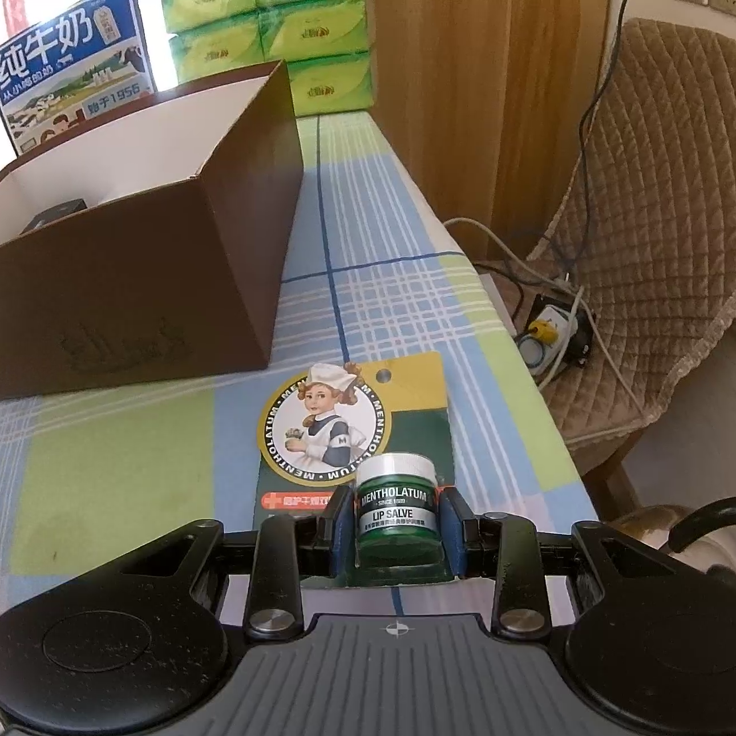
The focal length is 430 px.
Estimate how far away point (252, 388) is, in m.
0.226
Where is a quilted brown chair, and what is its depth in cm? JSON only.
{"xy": [683, 227], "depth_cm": 47.0}
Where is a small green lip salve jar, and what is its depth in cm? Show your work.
Location: (396, 507)
Edge pixels: (393, 453), (400, 565)
Span in the image = √((400 - 393)² + (565 - 453)²) = 112 px
Physical span ≈ 3.7 cm
Depth = focal length × physical span / span in the image = 430 × 3.7 / 112 = 14.2 cm
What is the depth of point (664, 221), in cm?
50.3
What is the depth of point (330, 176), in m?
0.361
